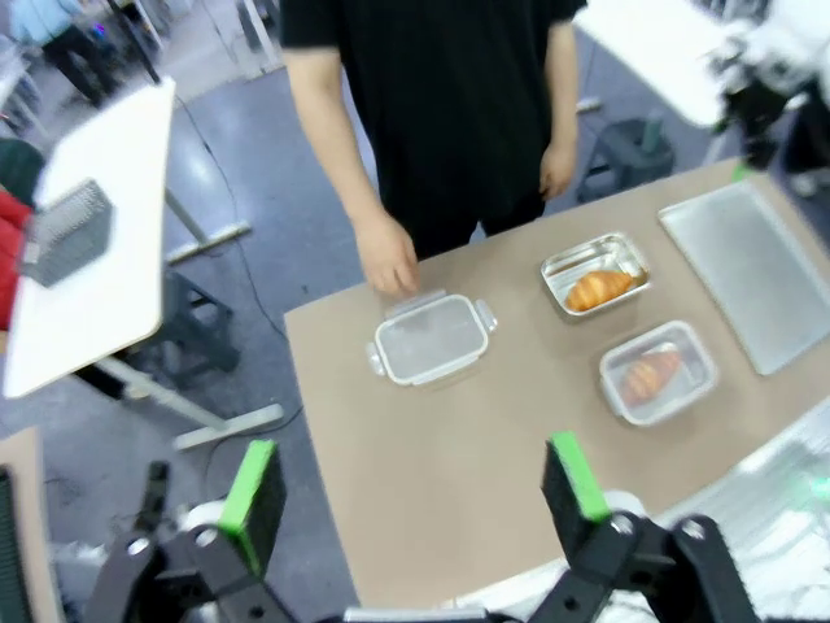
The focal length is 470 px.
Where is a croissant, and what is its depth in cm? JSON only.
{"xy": [601, 286], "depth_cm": 78.2}
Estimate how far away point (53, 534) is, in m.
1.614
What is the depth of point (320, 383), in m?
0.825
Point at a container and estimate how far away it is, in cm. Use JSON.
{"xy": [693, 382], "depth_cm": 71.8}
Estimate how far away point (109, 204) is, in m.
1.153
